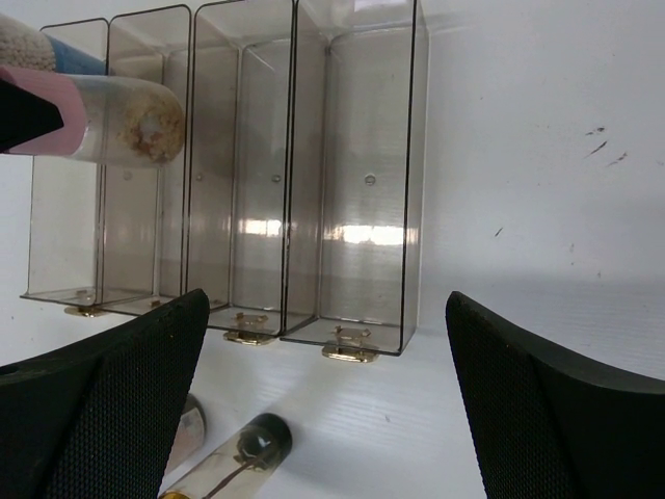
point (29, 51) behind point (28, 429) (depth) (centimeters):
20
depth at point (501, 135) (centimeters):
28
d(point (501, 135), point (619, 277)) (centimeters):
12
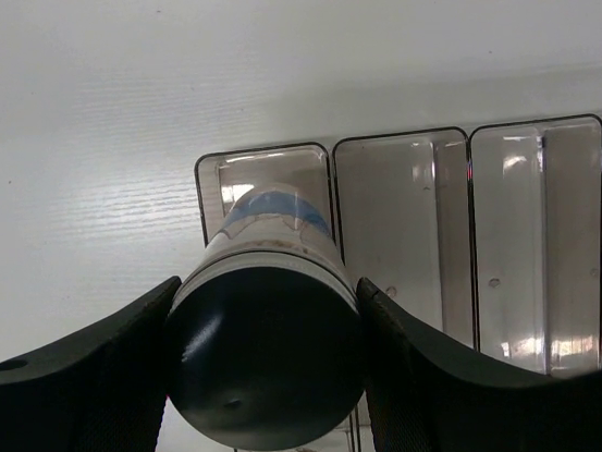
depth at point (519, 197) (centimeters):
32
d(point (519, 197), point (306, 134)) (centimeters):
16
